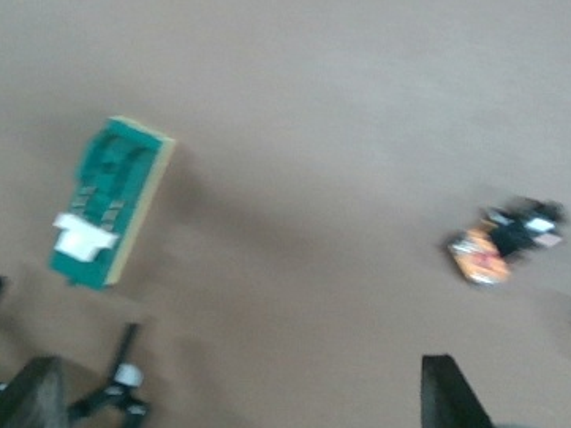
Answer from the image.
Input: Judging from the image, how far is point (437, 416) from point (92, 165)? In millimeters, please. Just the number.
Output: 331
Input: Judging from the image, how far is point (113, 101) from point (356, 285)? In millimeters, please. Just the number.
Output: 226
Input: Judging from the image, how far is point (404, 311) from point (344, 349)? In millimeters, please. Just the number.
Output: 52
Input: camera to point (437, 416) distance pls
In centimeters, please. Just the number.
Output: 13.8
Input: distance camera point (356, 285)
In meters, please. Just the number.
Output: 0.453
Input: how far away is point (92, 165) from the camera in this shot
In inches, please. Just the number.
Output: 16.3
